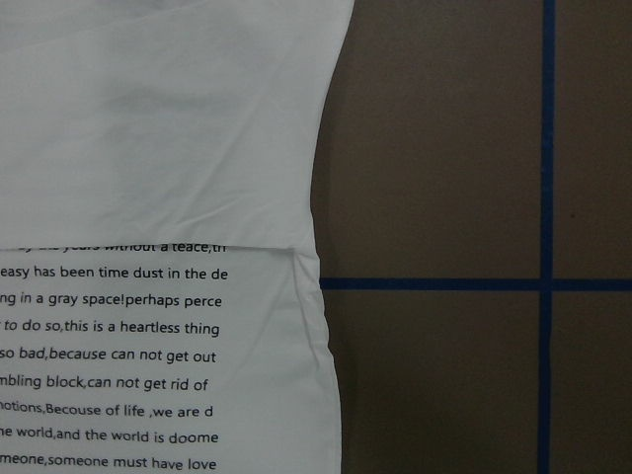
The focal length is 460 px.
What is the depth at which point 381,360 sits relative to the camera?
374mm

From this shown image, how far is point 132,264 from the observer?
376 millimetres

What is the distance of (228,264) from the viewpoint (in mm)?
375

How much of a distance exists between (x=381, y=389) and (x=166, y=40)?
0.34 meters

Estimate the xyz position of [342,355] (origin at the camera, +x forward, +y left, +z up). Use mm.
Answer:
(376, -20, -99)

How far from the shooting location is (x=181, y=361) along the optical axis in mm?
373

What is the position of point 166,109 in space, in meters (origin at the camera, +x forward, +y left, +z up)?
(0.379, 0.125, 0.105)

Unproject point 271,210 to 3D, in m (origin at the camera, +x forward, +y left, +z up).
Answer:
(0.371, 0.038, 0.020)

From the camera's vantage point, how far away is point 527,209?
0.37 metres

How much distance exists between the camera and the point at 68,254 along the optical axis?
378 mm

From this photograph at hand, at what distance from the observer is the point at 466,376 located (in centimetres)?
37.2

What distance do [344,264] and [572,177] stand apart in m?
0.20

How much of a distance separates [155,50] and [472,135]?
0.27 m

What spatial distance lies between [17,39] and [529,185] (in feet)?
1.46

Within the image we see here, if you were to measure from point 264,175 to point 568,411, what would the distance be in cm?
31.3

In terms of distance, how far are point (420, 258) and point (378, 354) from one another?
86 mm

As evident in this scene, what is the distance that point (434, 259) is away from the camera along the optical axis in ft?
1.23

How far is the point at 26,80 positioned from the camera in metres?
0.38
